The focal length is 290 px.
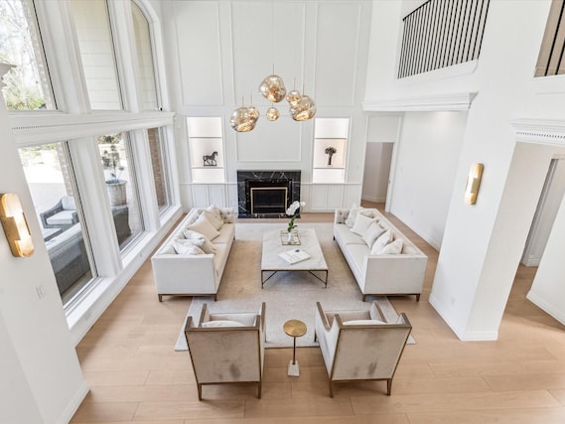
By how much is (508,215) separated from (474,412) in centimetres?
206

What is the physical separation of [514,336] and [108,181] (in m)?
6.46

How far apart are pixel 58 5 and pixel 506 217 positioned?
5.63m

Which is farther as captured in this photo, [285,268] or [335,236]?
[335,236]

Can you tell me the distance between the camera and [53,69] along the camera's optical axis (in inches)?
136

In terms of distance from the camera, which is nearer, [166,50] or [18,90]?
[18,90]

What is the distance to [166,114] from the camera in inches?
261

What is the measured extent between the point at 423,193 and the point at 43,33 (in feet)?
23.2

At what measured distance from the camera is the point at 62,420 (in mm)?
2618

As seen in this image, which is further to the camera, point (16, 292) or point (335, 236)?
point (335, 236)

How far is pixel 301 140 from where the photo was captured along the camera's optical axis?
7.71m

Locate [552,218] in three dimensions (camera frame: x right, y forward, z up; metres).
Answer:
(4.81, 5.23, -0.12)

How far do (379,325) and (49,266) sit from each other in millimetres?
3098

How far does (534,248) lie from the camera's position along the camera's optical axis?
5435 mm

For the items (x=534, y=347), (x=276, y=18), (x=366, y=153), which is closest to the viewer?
(x=534, y=347)

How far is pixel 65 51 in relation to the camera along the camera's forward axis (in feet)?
11.2

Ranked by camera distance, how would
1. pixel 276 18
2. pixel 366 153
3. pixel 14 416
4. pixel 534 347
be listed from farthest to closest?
pixel 366 153 → pixel 276 18 → pixel 534 347 → pixel 14 416

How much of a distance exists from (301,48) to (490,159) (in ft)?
17.8

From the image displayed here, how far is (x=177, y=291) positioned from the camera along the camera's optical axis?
4.33 meters

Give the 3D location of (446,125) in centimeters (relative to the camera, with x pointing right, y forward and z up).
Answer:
(326, 581, 172)

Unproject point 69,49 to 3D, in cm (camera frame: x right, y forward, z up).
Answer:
(-259, 343, 197)

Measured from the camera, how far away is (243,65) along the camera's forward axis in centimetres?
710

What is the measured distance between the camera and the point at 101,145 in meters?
4.58
